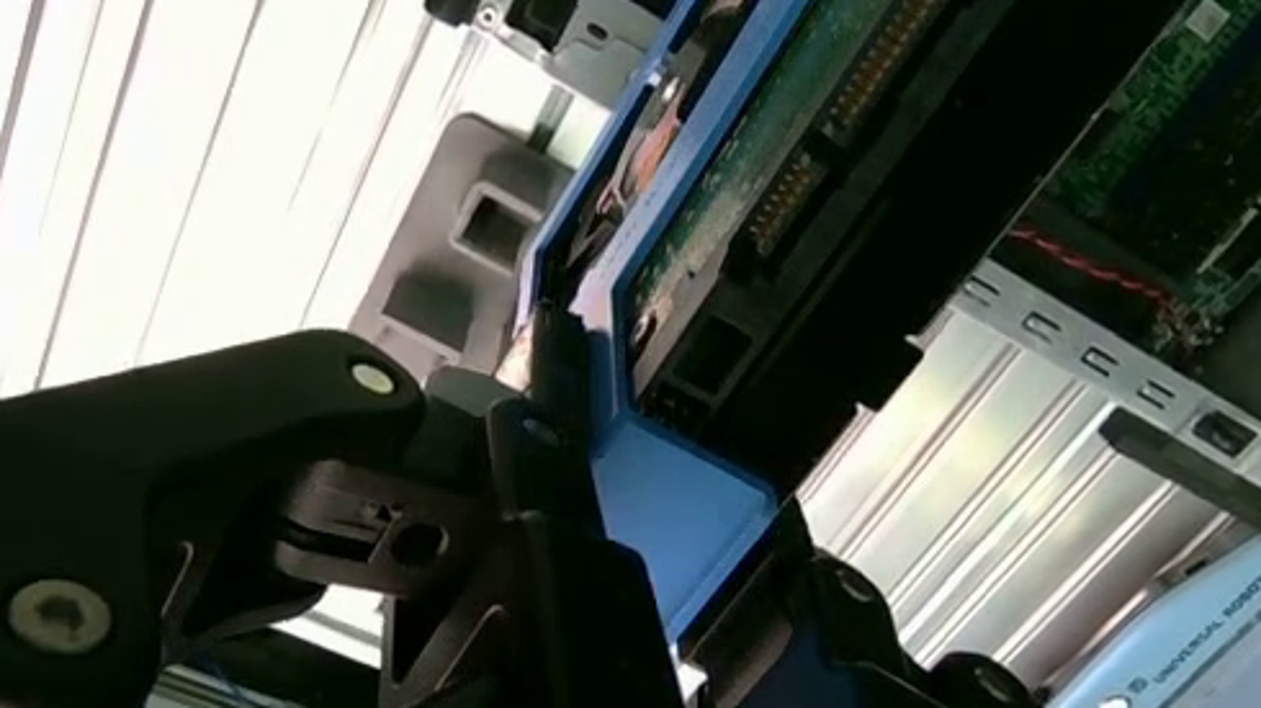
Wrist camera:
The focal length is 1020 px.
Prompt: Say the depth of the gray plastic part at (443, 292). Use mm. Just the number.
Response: 453

